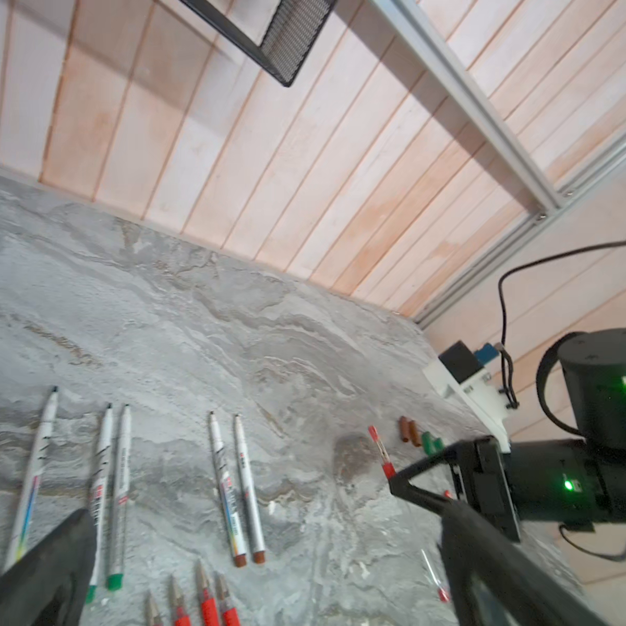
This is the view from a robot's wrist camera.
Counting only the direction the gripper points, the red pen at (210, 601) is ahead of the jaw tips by 7.8 cm.
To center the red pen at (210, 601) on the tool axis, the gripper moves 4.2 cm to the left and 19.6 cm down.
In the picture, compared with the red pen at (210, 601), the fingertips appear higher.
